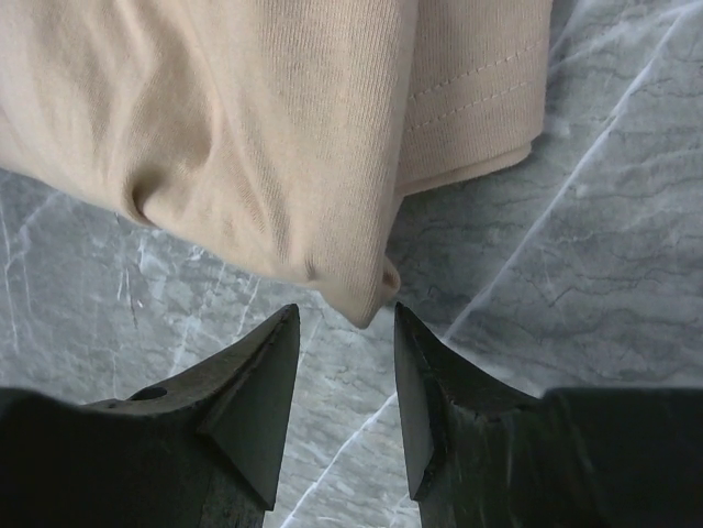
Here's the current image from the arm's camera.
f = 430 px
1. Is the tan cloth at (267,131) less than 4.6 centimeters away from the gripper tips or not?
No.
